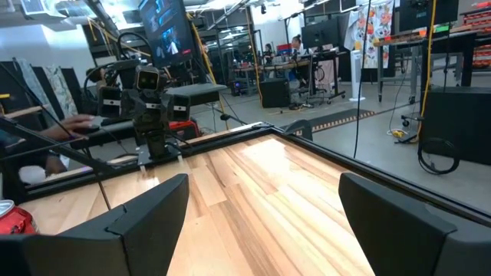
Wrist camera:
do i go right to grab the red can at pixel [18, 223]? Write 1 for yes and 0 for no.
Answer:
0
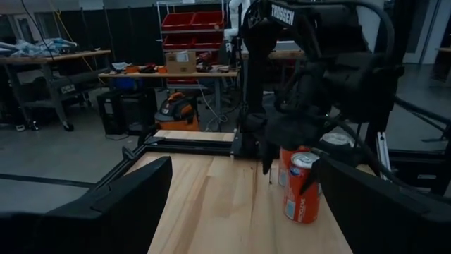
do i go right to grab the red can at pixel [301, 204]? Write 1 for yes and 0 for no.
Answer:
1
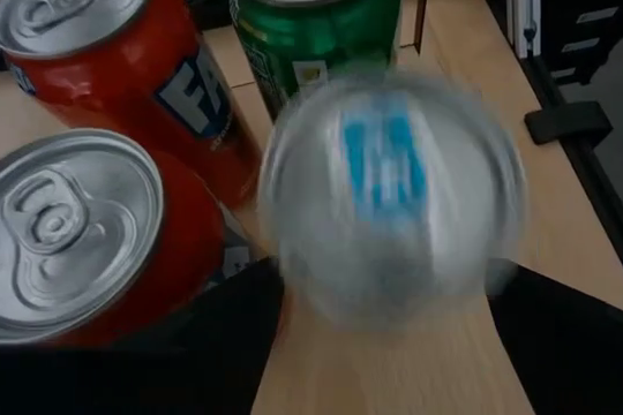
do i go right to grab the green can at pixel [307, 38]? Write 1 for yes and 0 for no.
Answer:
0
